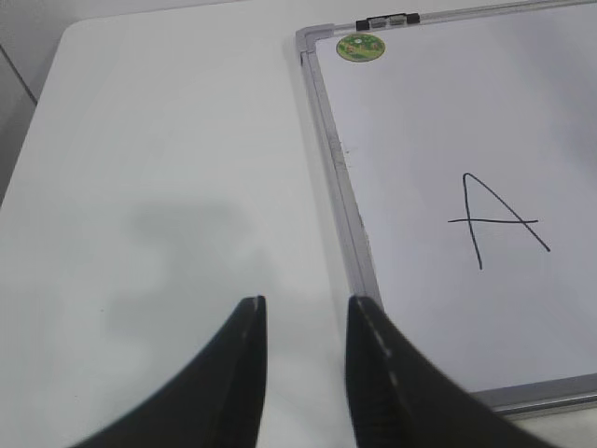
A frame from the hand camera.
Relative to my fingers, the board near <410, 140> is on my right.
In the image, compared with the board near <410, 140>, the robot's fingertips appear lower.
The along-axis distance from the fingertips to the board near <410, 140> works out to 29 centimeters.
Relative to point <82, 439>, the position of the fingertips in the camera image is higher.
